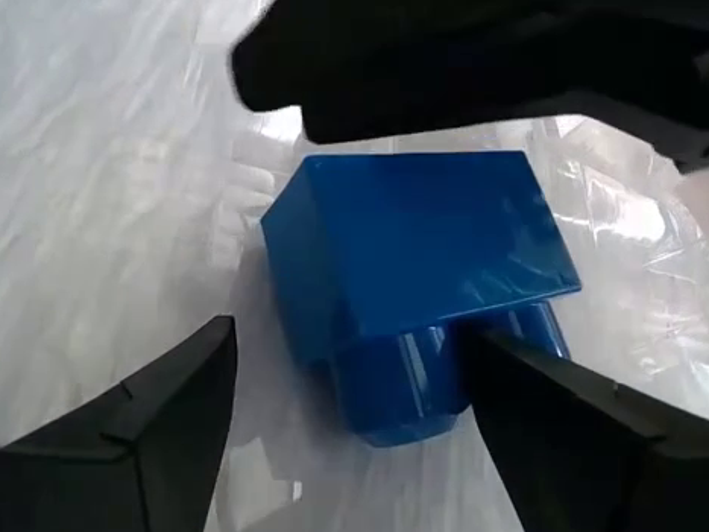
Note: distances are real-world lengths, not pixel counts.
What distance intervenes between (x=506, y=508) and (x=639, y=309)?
0.091 metres

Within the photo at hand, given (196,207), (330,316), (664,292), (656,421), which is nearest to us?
(656,421)

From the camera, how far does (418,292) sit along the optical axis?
94 millimetres

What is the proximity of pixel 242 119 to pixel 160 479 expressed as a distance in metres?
0.098

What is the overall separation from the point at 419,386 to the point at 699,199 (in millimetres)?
193

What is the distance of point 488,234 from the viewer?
0.107 meters

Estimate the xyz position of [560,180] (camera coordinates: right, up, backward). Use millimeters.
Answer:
(73, 31, -186)

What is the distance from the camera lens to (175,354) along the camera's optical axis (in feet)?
0.276

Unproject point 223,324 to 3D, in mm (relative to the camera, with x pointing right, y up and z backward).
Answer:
(-27, -12, -100)

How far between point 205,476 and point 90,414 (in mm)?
29

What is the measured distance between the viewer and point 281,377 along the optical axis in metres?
0.101

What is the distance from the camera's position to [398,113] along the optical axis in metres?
0.093

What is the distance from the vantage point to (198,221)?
113 millimetres

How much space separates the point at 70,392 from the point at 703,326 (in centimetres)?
19.5

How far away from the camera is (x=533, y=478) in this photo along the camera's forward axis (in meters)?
0.084

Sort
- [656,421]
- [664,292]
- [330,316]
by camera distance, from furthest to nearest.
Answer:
[664,292] → [330,316] → [656,421]

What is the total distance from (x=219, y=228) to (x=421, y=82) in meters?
0.056

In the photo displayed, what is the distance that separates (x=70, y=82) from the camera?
0.115 metres

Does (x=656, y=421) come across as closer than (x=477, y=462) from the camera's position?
Yes

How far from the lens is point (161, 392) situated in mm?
69

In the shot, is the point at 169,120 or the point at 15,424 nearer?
the point at 15,424

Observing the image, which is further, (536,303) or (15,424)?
(536,303)

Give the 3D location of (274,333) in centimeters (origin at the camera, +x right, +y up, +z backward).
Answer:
(-1.8, -1.5, -10.7)
